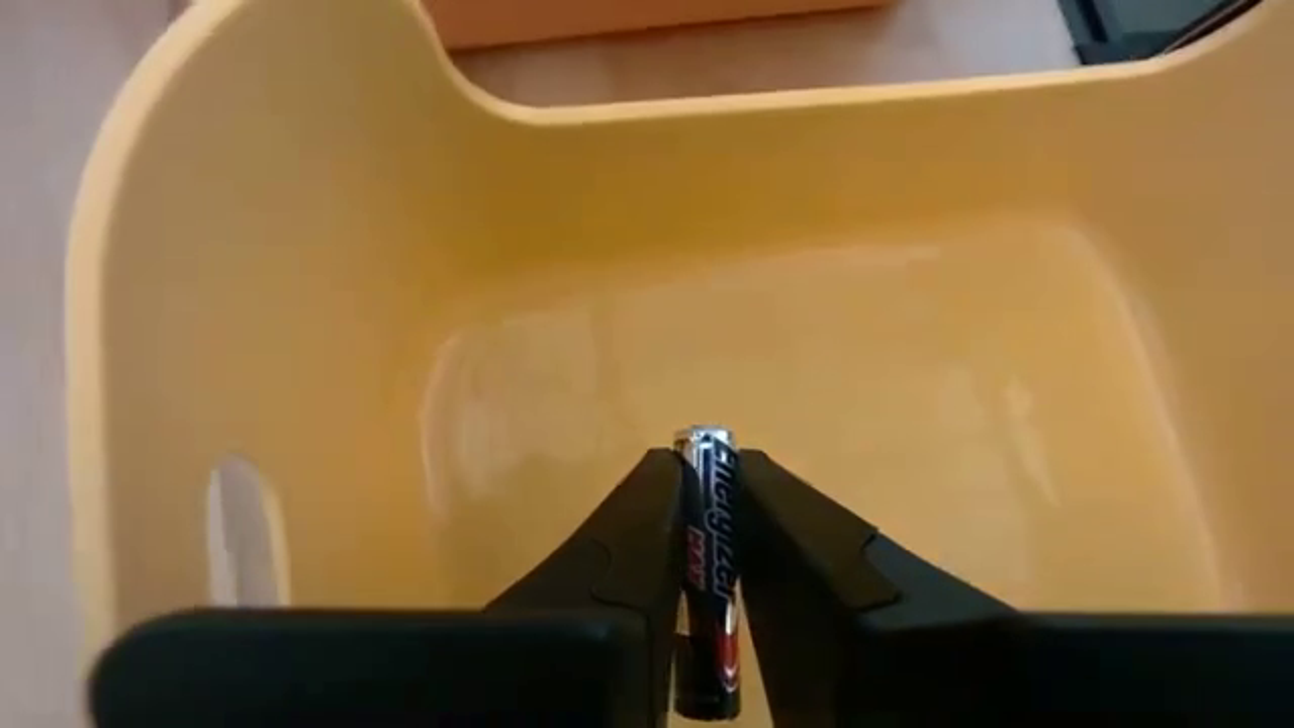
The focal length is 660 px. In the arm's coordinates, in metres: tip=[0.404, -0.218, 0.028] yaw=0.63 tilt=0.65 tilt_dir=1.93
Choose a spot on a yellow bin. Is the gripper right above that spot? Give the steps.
Yellow bin: at (425, 286)
Spot straight below the gripper: (672, 498)
Offset right in the picture ≈ -0.051 m
Offset up in the picture ≈ 0.039 m
Picture right, in the arm's axes = (cos(yaw), sin(yaw)) = (cos(0.63), sin(0.63)) = (0.808, 0.589)
Picture up, in the arm's axes = (-sin(yaw), cos(yaw)) = (-0.589, 0.808)
Move = offset right × picture right + offset up × picture up = -0.051 × (0.808, 0.589) + 0.039 × (-0.589, 0.808) = (-0.064, 0.001) m
New position = tip + move = (0.404, -0.218) + (-0.064, 0.001) = (0.340, -0.217) m
Length of the move = √((-0.064)² + 0.001²) = 0.064 m
Lined up (within 0.02 m)? 0.064 ≥ 0.02, so no
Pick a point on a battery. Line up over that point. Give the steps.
Battery: at (708, 670)
Spot straight below the gripper: (672, 498)
Offset right in the picture ≈ -0.005 m (as if seen from straight overhead; perspective puts the point's pixel right of the landing spot)
Offset up in the picture ≈ -0.026 m
Picture right, in the arm's axes = (cos(yaw), sin(yaw)) = (cos(0.63), sin(0.63)) = (0.808, 0.589)
Picture up, in the arm's axes = (-sin(yaw), cos(yaw)) = (-0.589, 0.808)
Move = offset right × picture right + offset up × picture up = -0.005 × (0.808, 0.589) + (-0.026) × (-0.589, 0.808) = (0.011, -0.024) m
New position = tip + move = (0.404, -0.218) + (0.011, -0.024) = (0.415, -0.242) m
Length of the move = √(0.011² + (-0.024)²) = 0.026 m
Already lined up (within 0.02 m)? 0.026 ≥ 0.02, so no
